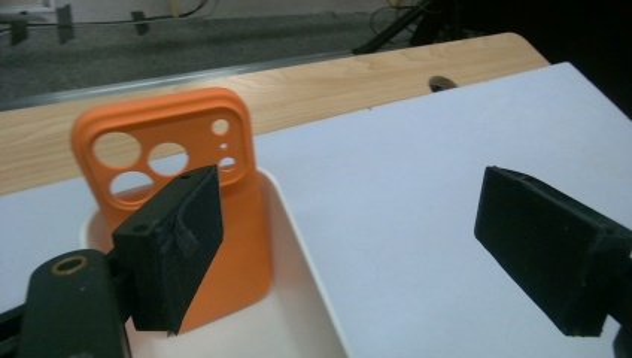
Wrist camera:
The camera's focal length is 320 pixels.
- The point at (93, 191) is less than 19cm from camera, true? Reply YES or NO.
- YES.
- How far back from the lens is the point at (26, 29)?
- 118cm.
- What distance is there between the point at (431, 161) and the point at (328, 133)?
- 12cm.
